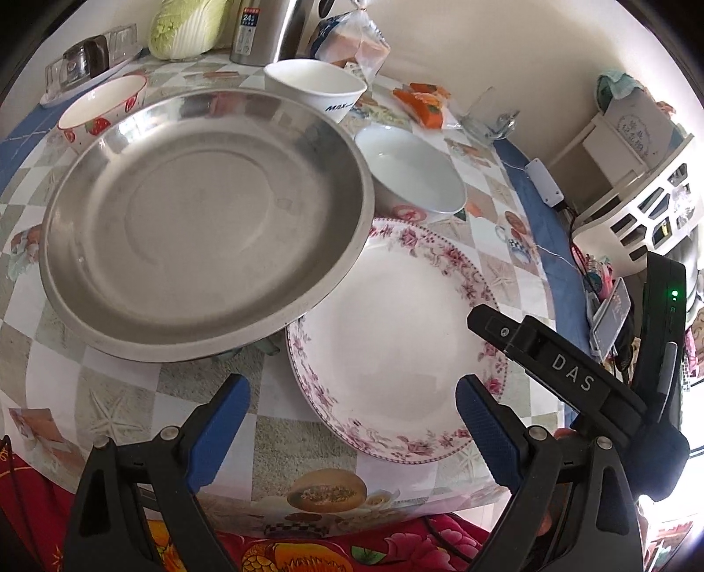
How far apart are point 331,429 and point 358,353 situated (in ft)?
0.206

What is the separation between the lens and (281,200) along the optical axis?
7.04 inches

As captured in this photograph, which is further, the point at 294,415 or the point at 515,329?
the point at 294,415

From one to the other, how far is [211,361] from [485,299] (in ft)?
0.721

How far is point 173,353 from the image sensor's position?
93mm

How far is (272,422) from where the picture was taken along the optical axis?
0.484 ft

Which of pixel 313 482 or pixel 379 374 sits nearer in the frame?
pixel 313 482

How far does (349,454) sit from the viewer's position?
15.5 centimetres

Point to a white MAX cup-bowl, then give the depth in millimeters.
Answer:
(314, 86), 263 millimeters

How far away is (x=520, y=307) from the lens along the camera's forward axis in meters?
0.272

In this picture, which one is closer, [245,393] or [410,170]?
[245,393]

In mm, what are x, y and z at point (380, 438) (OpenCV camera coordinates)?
(19, 85, 153)

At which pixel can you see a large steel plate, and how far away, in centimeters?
(202, 215), 15.4 centimeters

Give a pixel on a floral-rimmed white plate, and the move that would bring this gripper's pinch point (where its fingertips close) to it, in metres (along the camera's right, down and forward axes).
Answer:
(387,334), offset (0.027, -0.011, 0.065)

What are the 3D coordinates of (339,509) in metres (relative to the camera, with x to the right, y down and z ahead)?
(-0.007, 0.141, 0.144)

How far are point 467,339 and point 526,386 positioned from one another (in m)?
0.107

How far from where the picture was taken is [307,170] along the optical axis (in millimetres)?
193

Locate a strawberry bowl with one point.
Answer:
[103, 110]

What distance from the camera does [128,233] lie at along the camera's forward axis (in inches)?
5.08

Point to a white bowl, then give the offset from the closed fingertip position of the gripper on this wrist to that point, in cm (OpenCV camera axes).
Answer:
(409, 171), offset (6.0, -16.8, 11.7)

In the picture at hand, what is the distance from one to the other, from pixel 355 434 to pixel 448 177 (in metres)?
0.242

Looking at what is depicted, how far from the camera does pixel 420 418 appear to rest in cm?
17.8
